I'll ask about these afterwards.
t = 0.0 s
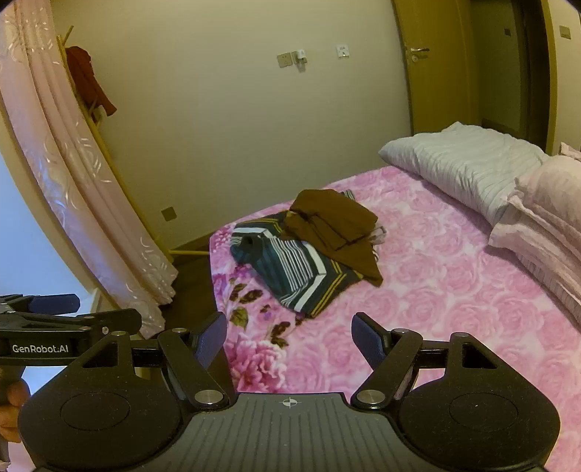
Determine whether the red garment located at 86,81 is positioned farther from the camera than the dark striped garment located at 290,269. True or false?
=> true
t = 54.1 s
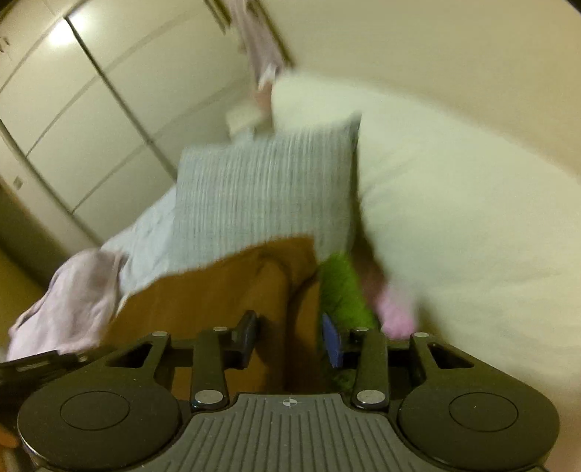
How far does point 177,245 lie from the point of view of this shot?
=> 51.7 cm
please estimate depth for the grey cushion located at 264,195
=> 44.6 cm
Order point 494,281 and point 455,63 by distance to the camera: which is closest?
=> point 494,281
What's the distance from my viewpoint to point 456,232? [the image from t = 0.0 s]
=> 71.2 cm
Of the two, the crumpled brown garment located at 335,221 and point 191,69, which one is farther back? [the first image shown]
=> point 191,69
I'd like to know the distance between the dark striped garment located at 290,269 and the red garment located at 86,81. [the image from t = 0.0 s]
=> 126.4 cm
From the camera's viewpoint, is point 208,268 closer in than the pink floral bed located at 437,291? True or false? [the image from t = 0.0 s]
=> false
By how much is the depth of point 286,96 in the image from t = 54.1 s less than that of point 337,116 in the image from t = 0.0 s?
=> 86.1 cm
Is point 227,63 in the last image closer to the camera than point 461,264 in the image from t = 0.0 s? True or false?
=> false
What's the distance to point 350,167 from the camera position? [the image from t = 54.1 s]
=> 42.4 cm
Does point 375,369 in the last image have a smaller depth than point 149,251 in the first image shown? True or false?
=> true
